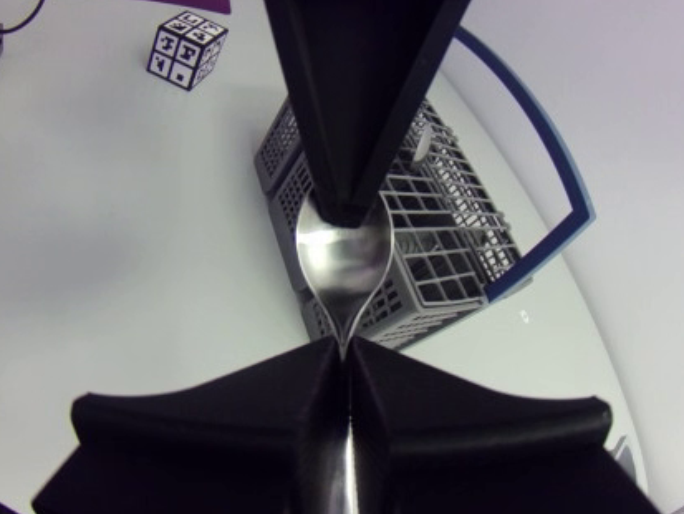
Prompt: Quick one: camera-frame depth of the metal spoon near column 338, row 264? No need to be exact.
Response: The metal spoon near column 338, row 264 sits about 107 mm away.

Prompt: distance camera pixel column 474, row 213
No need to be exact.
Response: Depth: 278 mm.

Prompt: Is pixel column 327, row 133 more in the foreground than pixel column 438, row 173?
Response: Yes

